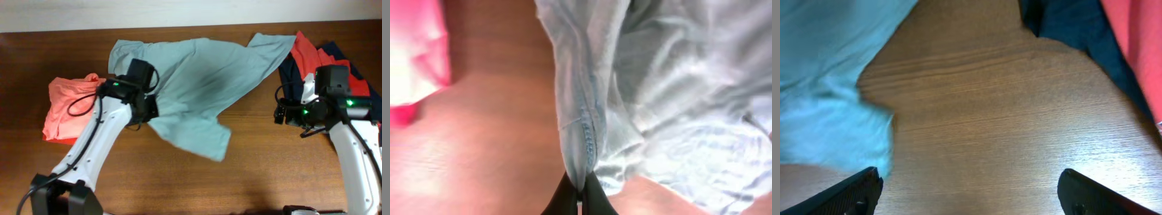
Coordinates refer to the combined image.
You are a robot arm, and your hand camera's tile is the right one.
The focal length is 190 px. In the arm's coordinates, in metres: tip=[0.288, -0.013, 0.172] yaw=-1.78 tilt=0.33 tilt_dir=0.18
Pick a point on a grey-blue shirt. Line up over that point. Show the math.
Grey-blue shirt: at (828, 89)
Going straight down, the gripper lands at: (986, 115)
Gap right in the image ≈ -0.244 m
Gap up in the image ≈ 0.033 m
Image right, in the arm's axes = (cos(yaw), sin(yaw)) = (cos(-1.78), sin(-1.78)) = (-0.208, -0.978)
Image up, in the arm's axes = (-sin(yaw), cos(yaw)) = (0.978, -0.208)
Move = gap right × image right + gap up × image up = -0.244 × (-0.208, -0.978) + 0.033 × (0.978, -0.208) = (0.083, 0.232) m
New position = tip + move = (0.288, -0.013) + (0.083, 0.232) = (0.371, 0.219) m
Distance to move = √(0.083² + 0.232²) = 0.246 m
Lined up to begin with (within 0.02 m)? 0.246 ≥ 0.02, so no
